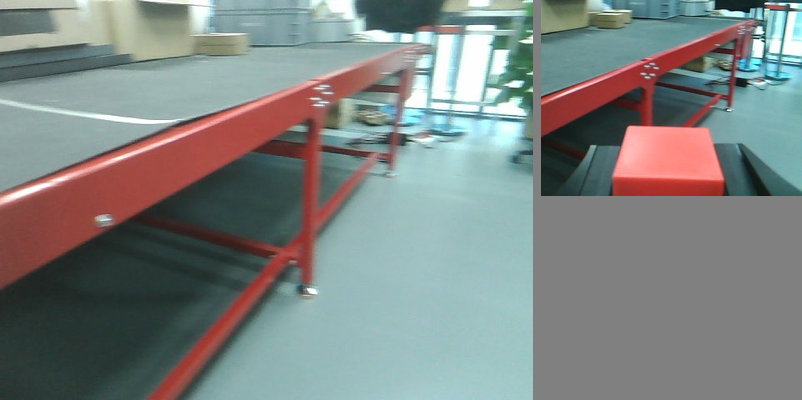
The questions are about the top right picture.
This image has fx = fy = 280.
how far apart the red-framed table seen at (566, 68) and the magnetic block seen at (669, 178)
[inches] Roughly is fine.
Answer:
41 in
Can you tell me which is farther away, the surface at (731, 93) or the red-framed table seen at (566, 68)?
Answer:
The surface at (731, 93)
I'm wondering how far the surface at (731, 93) is from the surface at (680, 146). [inches] Roughly is fine.
Answer:
95 in
Which one's nearer, the surface at (656, 20) or the magnetic block seen at (669, 178)?
Answer:
The magnetic block seen at (669, 178)
How far is the surface at (608, 90) from where the picture was taken? [inches] Roughly is fine.
Answer:
39 in
